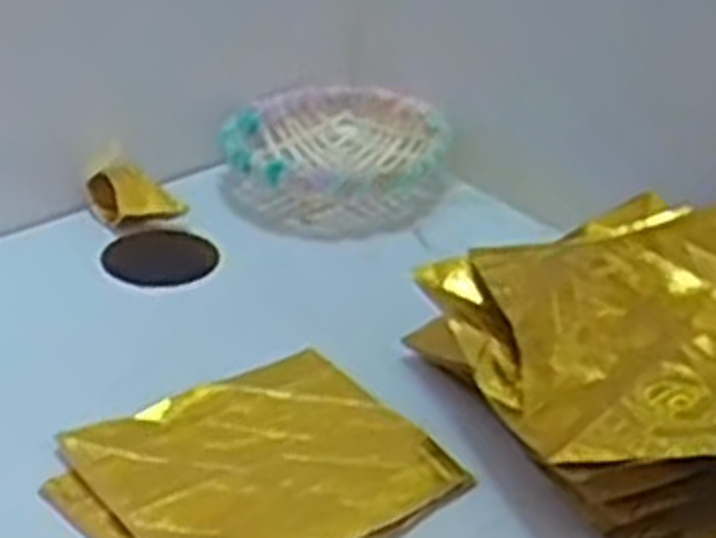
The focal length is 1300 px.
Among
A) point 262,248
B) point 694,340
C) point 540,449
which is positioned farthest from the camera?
point 262,248

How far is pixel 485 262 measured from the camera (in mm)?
575

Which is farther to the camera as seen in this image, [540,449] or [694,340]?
[694,340]

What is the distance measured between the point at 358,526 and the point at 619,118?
23.0 cm

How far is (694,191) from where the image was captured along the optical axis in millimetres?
617

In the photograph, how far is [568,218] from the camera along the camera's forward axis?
0.739 meters

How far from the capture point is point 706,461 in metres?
0.471

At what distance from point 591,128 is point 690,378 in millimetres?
166

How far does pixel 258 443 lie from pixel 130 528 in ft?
0.237

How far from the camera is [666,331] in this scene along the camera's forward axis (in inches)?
21.17

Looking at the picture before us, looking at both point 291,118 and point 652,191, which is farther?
point 291,118

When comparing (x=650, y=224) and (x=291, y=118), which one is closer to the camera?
(x=650, y=224)

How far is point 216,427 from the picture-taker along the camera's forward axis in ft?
1.742

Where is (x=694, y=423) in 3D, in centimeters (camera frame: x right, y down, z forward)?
(12.0, 5.5, 47.8)

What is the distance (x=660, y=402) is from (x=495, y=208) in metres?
0.238

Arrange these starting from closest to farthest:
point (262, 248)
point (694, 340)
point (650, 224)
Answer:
point (694, 340), point (650, 224), point (262, 248)

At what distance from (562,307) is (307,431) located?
11.7 centimetres

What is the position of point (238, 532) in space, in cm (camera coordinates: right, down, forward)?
(-4.4, 9.8, 47.8)

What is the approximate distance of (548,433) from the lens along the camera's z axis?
479 millimetres

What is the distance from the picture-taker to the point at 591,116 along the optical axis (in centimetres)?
61.8

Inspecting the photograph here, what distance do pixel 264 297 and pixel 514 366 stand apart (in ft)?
0.678

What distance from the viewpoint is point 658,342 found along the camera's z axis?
0.533 meters

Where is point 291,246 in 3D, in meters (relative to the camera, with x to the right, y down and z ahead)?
(-0.035, -0.012, 0.680)
